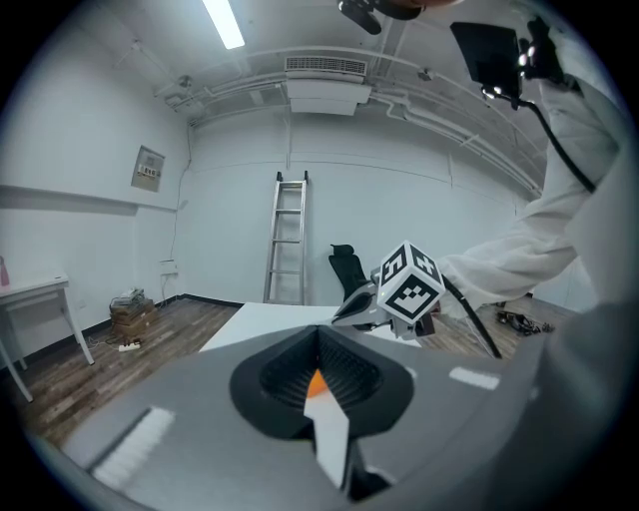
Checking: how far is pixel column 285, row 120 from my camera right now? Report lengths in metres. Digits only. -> 1.586
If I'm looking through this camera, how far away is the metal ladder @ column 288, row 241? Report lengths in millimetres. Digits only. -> 1625
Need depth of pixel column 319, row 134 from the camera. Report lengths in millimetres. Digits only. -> 1648
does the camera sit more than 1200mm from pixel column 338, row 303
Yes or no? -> yes
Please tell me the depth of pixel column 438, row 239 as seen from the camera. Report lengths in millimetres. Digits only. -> 1763
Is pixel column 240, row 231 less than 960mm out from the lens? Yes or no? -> no
